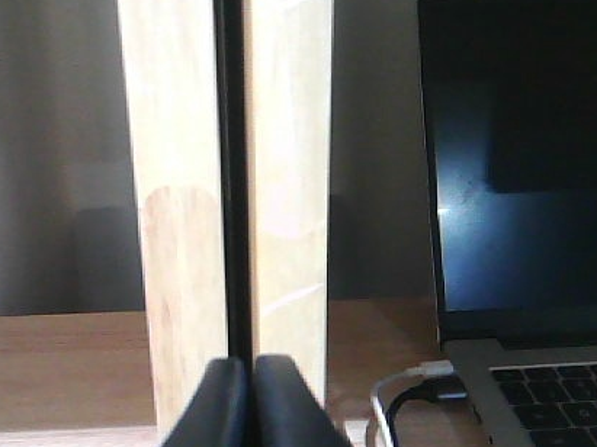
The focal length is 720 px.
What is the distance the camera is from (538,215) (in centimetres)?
45.4

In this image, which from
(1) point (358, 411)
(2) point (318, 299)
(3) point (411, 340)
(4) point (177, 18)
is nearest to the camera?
(4) point (177, 18)

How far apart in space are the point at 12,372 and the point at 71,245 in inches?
5.39

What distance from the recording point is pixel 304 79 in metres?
0.158

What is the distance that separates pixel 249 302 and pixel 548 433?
0.815 ft

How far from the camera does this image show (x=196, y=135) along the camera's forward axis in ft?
0.507

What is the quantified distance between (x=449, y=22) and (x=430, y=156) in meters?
0.088

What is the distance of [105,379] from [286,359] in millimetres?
370

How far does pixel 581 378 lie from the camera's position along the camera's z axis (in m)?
0.408

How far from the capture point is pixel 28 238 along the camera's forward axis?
22.47 inches

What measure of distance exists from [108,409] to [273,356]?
341 millimetres

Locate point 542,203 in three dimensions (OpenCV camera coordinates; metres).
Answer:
(0.149, -0.012, 0.455)

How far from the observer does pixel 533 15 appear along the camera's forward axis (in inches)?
18.60

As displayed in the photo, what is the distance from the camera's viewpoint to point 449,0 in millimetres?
468

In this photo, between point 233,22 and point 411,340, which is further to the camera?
point 411,340

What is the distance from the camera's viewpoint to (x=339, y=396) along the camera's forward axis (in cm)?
44.8

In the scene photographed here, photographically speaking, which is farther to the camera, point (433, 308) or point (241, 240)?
point (433, 308)

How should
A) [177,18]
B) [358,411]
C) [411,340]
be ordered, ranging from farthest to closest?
[411,340], [358,411], [177,18]

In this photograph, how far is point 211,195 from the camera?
6.34 inches

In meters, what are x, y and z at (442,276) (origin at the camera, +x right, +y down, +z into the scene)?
(0.087, 0.032, 0.444)

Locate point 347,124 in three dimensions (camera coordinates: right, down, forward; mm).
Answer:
(39, -79, 574)

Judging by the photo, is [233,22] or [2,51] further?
[2,51]

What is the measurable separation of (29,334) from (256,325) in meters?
0.392
